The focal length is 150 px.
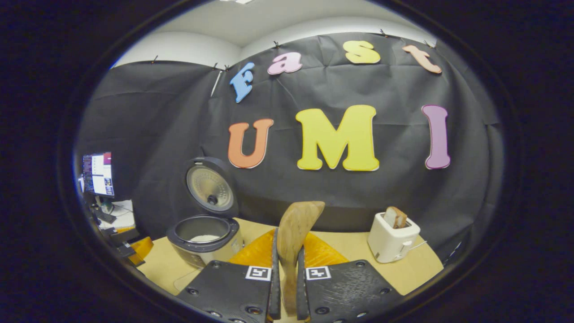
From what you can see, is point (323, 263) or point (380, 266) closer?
point (323, 263)

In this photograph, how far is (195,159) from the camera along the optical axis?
40.9cm

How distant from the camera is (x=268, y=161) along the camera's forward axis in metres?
0.741

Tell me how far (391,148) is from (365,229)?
1.354 ft

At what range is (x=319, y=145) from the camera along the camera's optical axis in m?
0.613

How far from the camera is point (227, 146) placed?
2.898 feet

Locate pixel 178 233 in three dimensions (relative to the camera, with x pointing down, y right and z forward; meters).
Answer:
(0.222, -0.356, 0.360)

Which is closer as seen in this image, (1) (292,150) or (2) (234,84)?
(1) (292,150)

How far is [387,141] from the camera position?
47.3 cm

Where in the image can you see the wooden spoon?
[297, 222]

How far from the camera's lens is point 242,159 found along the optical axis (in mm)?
819

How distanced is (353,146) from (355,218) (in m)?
0.346

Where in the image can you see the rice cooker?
(203,237)

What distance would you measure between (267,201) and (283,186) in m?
0.137

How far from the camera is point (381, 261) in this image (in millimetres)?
315

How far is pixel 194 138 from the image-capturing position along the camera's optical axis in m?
0.903

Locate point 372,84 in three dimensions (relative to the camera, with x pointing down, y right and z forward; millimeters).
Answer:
(-456, 391, 451)

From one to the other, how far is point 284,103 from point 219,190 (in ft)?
1.863

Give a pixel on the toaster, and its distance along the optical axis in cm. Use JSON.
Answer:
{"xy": [392, 242], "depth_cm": 30.0}

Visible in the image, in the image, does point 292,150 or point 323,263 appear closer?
point 323,263
